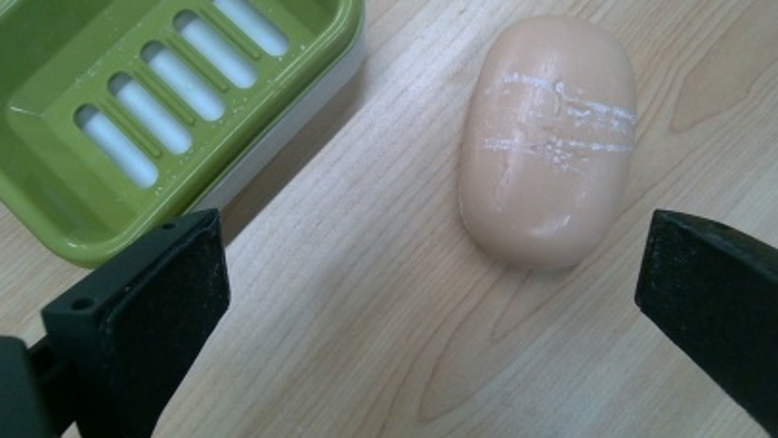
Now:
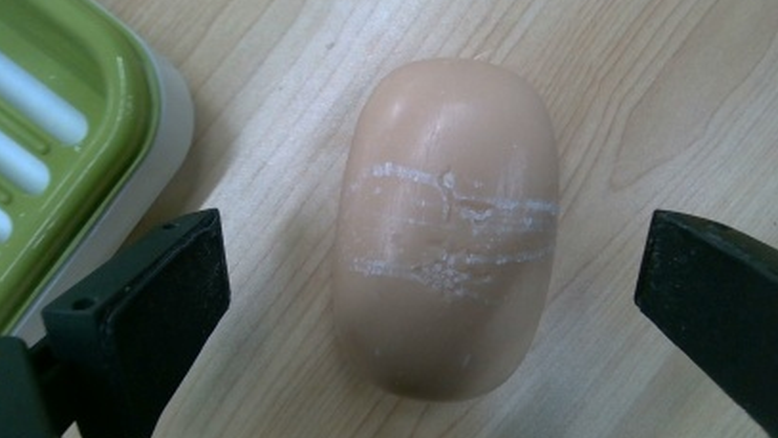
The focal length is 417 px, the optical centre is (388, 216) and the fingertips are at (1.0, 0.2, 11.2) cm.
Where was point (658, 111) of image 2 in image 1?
[708, 77]
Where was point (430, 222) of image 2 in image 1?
[544, 115]
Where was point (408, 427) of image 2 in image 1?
[500, 306]
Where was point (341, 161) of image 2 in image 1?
[464, 92]
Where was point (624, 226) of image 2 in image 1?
[681, 161]
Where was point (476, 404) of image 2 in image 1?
[562, 289]
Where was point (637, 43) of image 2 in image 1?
[692, 27]
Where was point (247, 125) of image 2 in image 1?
[396, 60]
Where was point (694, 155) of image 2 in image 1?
[738, 112]
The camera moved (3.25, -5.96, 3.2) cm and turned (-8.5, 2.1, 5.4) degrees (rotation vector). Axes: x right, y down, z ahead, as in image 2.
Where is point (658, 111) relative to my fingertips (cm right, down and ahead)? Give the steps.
In image 1: (708, 77)
Lens distortion: small
Corrected for the turn = (708, 77) rotated by (8.5, -2.1, -5.4) degrees = (687, -22)
Parallax in y = -22 - 111 = -133 px
Pixels from centre = -22 - 216 = -238 px
Depth = (focal length * move down - pixels from centre * move ahead) / parallax = (417 * (-5.96) - (-238) * 3.2) / (-133) = (-2485.32 - (-761.6)) / (-133) = -1723.72 / (-133) = 13.0 cm
Right of the camera = (x - centre x) * depth / focal length = (658 - 388) * 13.0 / 417 = 8.4 cm
Down from the camera = (y - centre y) * depth / focal length = (111 - 216) * 13.0 / 417 = -3.3 cm
Offset = (right, down, depth) - fingertips = (8.4, -3.3, 13.0) - (1.0, 0.2, 11.2) = (7.4, -3.5, 1.8) cm
Would the fingertips close on that exact spot? no
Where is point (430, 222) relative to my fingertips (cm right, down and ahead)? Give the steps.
In image 1: (544, 115)
Lens distortion: small
Corrected for the turn = (544, 115) rotated by (8.5, -2.1, -5.4) degrees = (521, 34)
Parallax in y = 34 - 222 = -188 px
Pixels from centre = 34 - 216 = -182 px
Depth = (focal length * move down - pixels from centre * move ahead) / parallax = (417 * (-5.96) - (-182) * 3.2) / (-188) = (-2485.32 - (-582.4)) / (-188) = -1902.92 / (-188) = 10.1 cm
Right of the camera = (x - centre x) * depth / focal length = (430 - 388) * 10.1 / 417 = 1.0 cm
Down from the camera = (y - centre y) * depth / focal length = (222 - 216) * 10.1 / 417 = 0.1 cm
Offset = (right, down, depth) - fingertips = (1.0, 0.1, 10.1) - (1.0, 0.2, 11.2) = (0.0, -0.1, -1.1) cm
Would the fingertips close on that exact spot? yes
